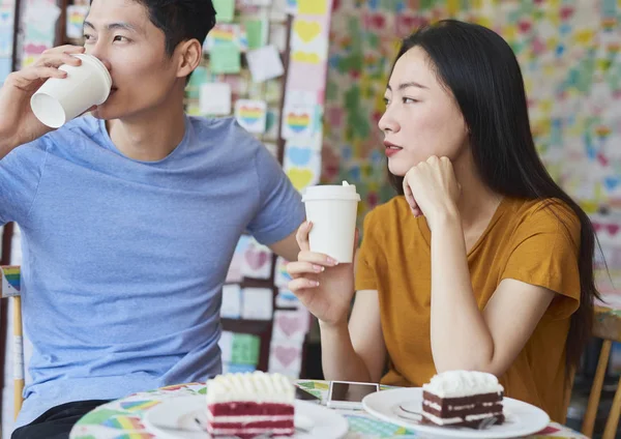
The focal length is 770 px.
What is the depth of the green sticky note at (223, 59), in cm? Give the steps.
Edges: (225, 42), (225, 73)
True span ≈ 11.7 cm
Apparent span = 73 - 42 = 31 px
Distance = focal length · true span / apparent span = 770 · 11.7 / 31 = 290.6 cm
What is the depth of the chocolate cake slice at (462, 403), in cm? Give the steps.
Edges: (422, 399), (503, 399)
True span ≈ 10.2 cm
Apparent span = 503 - 422 = 81 px
Distance = focal length · true span / apparent span = 770 · 10.2 / 81 = 97.0 cm
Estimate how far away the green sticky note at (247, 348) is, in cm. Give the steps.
Edges: (245, 333), (245, 365)
True span ≈ 11.7 cm
Apparent span = 365 - 333 = 32 px
Distance = focal length · true span / apparent span = 770 · 11.7 / 32 = 281.5 cm
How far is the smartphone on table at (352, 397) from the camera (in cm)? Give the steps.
Edges: (328, 387), (379, 390)
True span ≈ 7.2 cm
Apparent span = √((379 - 328)² + (390 - 387)²) = 51 px
Distance = focal length · true span / apparent span = 770 · 7.2 / 51 = 108.7 cm
